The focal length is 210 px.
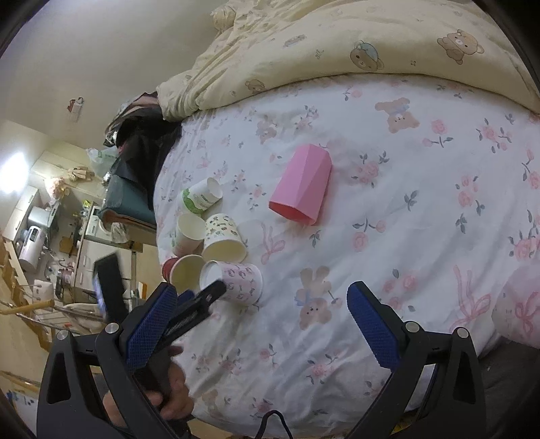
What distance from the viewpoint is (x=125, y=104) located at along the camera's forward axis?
1115 millimetres

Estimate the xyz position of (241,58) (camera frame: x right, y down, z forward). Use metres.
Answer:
(-0.057, -0.456, 0.434)

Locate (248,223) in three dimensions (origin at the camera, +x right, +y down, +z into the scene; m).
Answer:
(-0.023, -0.003, 0.355)

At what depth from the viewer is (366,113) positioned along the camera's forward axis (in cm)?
23.6

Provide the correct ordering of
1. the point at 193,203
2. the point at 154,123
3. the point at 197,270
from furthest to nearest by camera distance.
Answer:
the point at 154,123
the point at 193,203
the point at 197,270

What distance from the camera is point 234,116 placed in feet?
1.694

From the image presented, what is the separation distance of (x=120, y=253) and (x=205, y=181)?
273.8 cm

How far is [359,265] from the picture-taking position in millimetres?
208

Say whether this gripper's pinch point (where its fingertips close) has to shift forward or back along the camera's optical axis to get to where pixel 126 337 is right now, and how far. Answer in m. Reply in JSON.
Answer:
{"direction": "back", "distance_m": 0.068}

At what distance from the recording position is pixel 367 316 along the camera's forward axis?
83mm

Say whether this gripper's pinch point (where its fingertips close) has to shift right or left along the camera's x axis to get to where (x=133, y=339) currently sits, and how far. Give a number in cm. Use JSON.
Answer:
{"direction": "left", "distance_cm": 5.2}

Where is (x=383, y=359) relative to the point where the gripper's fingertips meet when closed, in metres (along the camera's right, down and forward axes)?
(0.050, 0.020, -0.067)

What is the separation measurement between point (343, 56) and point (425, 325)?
36.9 cm

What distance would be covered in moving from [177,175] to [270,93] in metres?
0.396

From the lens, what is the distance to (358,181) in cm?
23.5

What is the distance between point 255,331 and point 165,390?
0.521 ft

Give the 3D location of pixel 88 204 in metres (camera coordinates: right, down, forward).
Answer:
(-2.649, -0.303, 2.344)

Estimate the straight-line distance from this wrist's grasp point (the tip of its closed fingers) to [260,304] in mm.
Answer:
178

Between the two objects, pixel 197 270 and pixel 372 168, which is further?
pixel 197 270

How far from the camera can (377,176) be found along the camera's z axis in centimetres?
21.7

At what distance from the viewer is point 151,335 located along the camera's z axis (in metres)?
0.076

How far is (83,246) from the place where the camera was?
6.379 ft

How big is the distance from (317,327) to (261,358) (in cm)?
10.3

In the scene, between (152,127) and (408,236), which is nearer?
(408,236)

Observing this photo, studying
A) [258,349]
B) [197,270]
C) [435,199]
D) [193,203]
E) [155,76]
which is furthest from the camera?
[155,76]

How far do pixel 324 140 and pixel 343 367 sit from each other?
299 mm
